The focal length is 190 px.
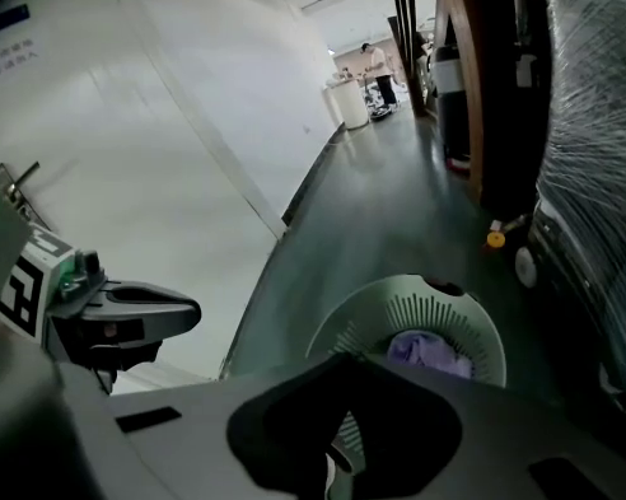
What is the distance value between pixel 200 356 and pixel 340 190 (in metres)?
1.307

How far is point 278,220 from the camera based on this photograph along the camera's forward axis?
1.293 meters

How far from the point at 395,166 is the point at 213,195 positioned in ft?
3.926

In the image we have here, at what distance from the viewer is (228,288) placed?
3.077ft

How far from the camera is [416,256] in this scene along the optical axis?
692mm

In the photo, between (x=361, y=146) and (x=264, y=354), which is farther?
(x=361, y=146)

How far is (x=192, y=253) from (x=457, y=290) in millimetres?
958

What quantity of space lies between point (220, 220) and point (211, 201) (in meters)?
0.103

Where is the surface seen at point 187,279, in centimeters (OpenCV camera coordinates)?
(-53.7, 11.7, 77.4)

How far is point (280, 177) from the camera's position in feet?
4.650

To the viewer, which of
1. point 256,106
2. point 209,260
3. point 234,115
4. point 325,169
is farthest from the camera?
point 325,169

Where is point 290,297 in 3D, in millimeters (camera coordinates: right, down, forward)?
(-108, 220, 902)

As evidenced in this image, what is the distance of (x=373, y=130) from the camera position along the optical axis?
2220mm

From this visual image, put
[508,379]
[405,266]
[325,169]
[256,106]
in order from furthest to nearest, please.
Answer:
[325,169]
[256,106]
[405,266]
[508,379]

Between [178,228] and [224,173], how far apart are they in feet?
1.323

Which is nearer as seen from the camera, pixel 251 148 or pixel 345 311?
pixel 345 311

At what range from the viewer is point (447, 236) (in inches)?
26.44

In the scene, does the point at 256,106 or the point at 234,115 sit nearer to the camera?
the point at 234,115

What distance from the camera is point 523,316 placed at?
337 millimetres

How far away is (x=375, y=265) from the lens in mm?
767

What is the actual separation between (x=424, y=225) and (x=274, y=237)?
908 millimetres

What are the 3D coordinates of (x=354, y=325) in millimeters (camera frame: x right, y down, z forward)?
(93, 176, 422)

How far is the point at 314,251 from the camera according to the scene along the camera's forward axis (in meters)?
1.043
